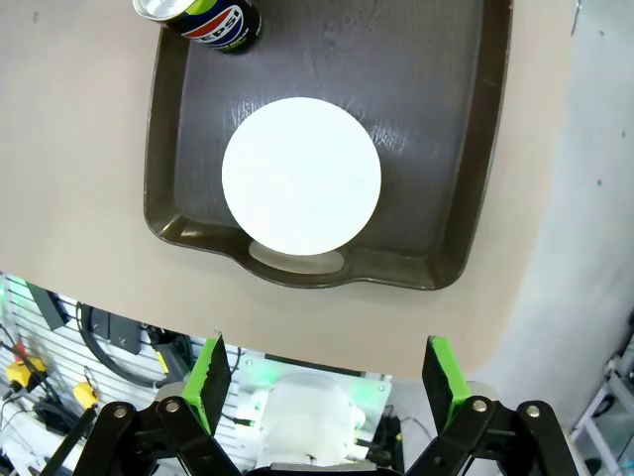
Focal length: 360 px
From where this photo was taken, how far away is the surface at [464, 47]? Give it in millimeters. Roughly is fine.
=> 252 millimetres
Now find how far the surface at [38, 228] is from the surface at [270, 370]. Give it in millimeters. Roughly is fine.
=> 400 millimetres
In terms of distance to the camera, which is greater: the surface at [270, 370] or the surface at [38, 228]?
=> The surface at [270, 370]
